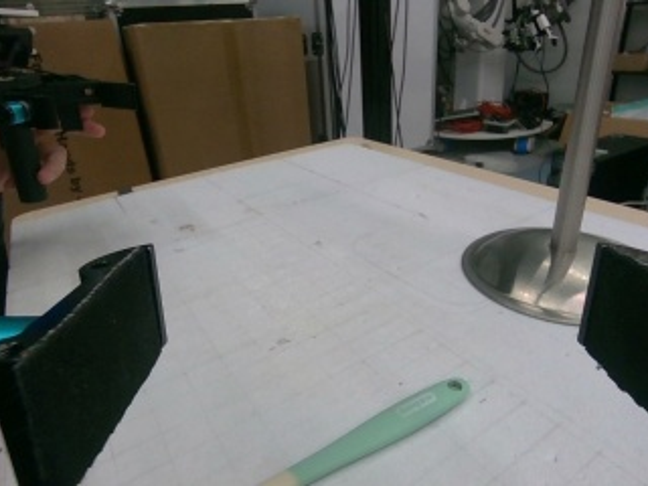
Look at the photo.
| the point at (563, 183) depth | 32 centimeters |
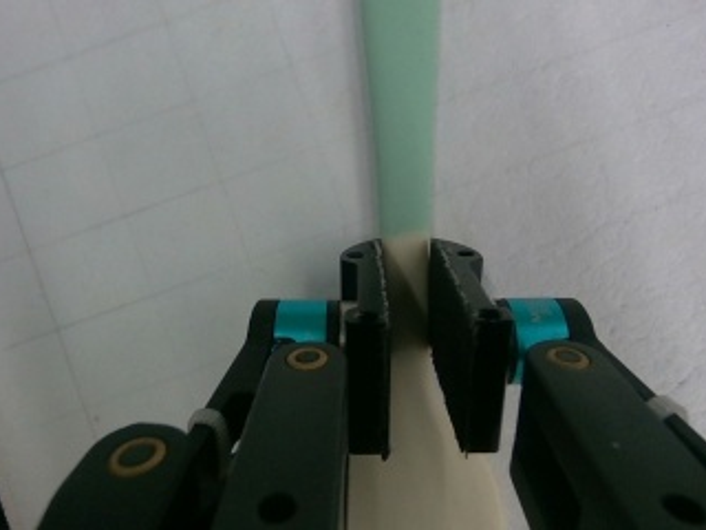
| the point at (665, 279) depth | 10 centimeters |
